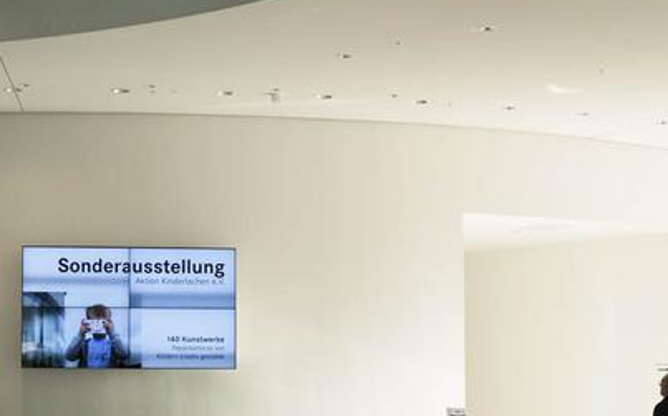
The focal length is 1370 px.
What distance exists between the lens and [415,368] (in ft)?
46.0

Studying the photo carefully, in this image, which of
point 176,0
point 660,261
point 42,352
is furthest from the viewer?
point 660,261

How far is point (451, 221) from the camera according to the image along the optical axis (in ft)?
47.4

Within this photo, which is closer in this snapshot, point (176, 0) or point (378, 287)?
point (176, 0)

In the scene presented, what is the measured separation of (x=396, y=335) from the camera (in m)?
14.0

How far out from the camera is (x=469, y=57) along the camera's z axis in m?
11.2

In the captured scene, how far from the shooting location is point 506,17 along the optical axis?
9.95m

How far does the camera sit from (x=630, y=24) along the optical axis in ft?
33.2

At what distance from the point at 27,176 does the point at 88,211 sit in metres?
0.71

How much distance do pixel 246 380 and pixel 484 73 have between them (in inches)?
154

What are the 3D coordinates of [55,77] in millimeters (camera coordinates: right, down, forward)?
(-2452, -1163, 11970)

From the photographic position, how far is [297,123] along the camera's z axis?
1400 centimetres

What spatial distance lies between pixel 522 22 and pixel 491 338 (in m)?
7.75

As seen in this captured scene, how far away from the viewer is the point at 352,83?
1224 centimetres

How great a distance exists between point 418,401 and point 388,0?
5.56 meters

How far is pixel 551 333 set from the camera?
54.8ft

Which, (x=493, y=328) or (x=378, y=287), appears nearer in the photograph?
(x=378, y=287)

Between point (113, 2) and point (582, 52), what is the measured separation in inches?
144

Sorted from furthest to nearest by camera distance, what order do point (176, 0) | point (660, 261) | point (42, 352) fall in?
point (660, 261), point (42, 352), point (176, 0)

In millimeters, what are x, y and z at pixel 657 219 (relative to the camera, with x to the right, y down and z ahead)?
(3571, 144, 15790)

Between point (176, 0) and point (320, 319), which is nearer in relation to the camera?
point (176, 0)

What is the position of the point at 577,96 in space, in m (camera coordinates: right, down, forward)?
(2.18, -1.00, 12.82)

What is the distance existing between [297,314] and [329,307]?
13.0 inches
